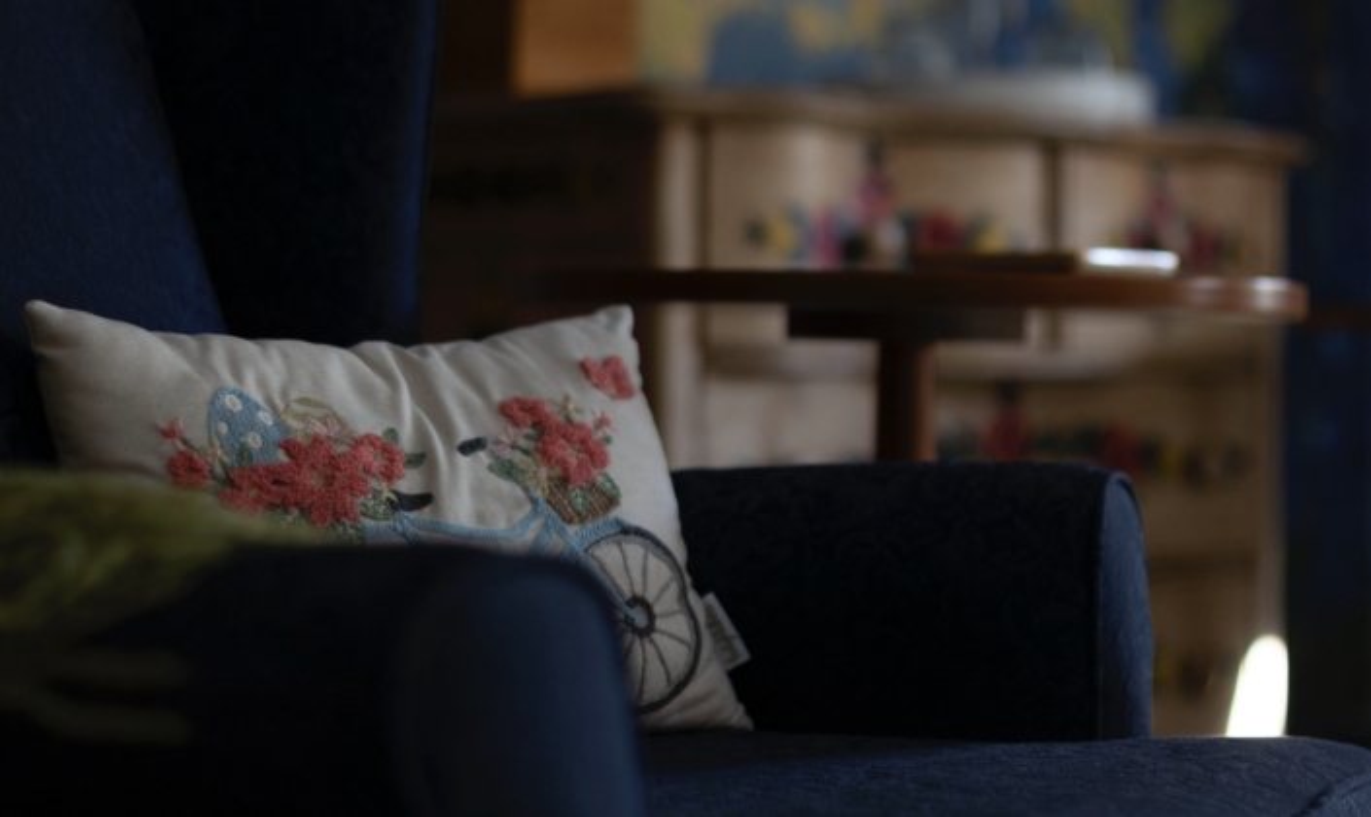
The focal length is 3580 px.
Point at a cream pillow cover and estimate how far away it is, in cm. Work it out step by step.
Position in the image: (413, 454)
Edge pixels: (34, 337), (681, 541)
Size in pixels = sqrt((681 - 34)**2 + (541 - 337)**2) = 678 px
Physical size ~ 46.8 cm
Depth = focal length * physical size / size in pixels = 3580 * 46.8 / 678 = 247.1 cm
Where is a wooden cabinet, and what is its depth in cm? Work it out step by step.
Position in the image: (881, 216)
Edge pixels: (438, 129), (1278, 432)
Size in pixels = sqrt((1278 - 438)**2 + (432 - 129)**2) = 893 px
Physical size ~ 110.9 cm
Depth = focal length * physical size / size in pixels = 3580 * 110.9 / 893 = 444.6 cm
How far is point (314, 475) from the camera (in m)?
2.396
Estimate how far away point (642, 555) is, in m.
2.518
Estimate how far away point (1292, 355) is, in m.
5.464
